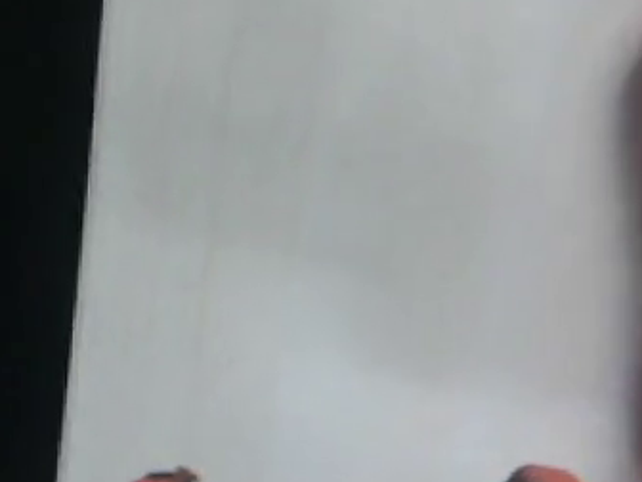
| the spot at column 375, row 37 depth (from camera) | 17 centimeters |
| Euclidean the spot at column 220, row 100–the spot at column 375, row 37 | 3 centimeters |
| the spot at column 300, row 306 z distance from camera | 18 centimeters |
| distance from camera to the spot at column 392, row 132 | 17 centimeters |
